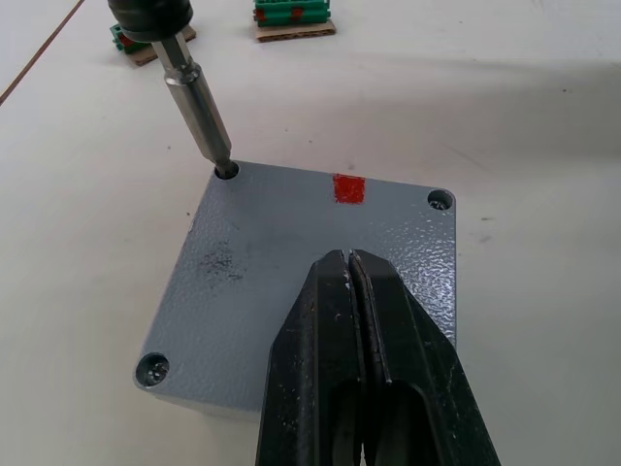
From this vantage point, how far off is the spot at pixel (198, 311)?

That's 9.8 cm.

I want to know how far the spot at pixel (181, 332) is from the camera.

Estimated at 9.5 cm.

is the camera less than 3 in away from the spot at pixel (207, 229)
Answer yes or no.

No.

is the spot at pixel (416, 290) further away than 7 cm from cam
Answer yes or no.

Yes.

